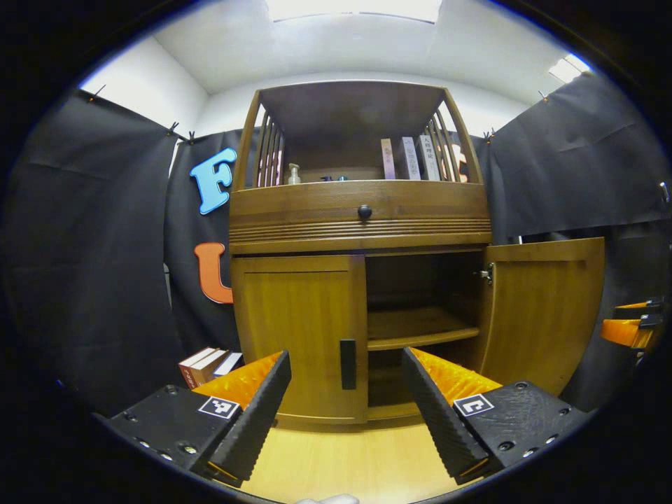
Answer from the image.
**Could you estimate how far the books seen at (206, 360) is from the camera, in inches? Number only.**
18.0

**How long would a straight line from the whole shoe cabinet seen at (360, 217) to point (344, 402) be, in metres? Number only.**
0.449

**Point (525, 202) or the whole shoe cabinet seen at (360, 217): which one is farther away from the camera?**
point (525, 202)

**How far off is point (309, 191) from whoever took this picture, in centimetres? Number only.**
40.2

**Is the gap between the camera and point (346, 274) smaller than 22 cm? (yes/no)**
no

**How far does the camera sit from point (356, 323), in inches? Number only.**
15.5

